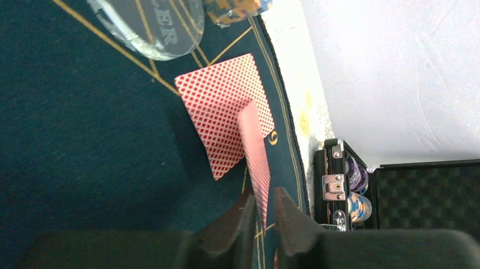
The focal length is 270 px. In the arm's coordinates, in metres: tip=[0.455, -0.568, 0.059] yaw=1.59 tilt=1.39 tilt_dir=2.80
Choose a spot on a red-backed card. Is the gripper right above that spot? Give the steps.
Red-backed card: pixel (255, 142)
Spot straight below the gripper: (220, 192)
Error right in the picture ≈ 0.022 m
Error up in the picture ≈ 0.037 m
Picture right, in the arm's axes = (cos(yaw), sin(yaw)) = (cos(1.59), sin(1.59)) = (-0.019, 1.000)
Picture up, in the arm's axes = (-sin(yaw), cos(yaw)) = (-1.000, -0.019)
Move = error right × picture right + error up × picture up = 0.022 × (-0.019, 1.000) + 0.037 × (-1.000, -0.019) = (-0.037, 0.021) m
Target = tip + move = (0.455, -0.568) + (-0.037, 0.021) = (0.418, -0.547) m
Distance to move = √((-0.037)² + 0.021²) = 0.043 m
Lined up (within 0.02 m)? 0.043 ≥ 0.02, so no
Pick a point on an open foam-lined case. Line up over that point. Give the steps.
Open foam-lined case: pixel (444, 216)
Spot straight below the gripper: (220, 192)
Error right in the picture ≈ 0.409 m
Error up in the picture ≈ 0.007 m, after correcting for the viewing angle (in raw pixels, the point is below the landing spot)
Picture right, in the arm's axes = (cos(yaw), sin(yaw)) = (cos(1.59), sin(1.59)) = (-0.019, 1.000)
Picture up, in the arm's axes = (-sin(yaw), cos(yaw)) = (-1.000, -0.019)
Move = error right × picture right + error up × picture up = 0.409 × (-0.019, 1.000) + 0.007 × (-1.000, -0.019) = (-0.015, 0.409) m
Target = tip + move = (0.455, -0.568) + (-0.015, 0.409) = (0.440, -0.159) m
Distance to move = √((-0.015)² + 0.409²) = 0.409 m
Already lined up (within 0.02 m)? 0.409 ≥ 0.02, so no
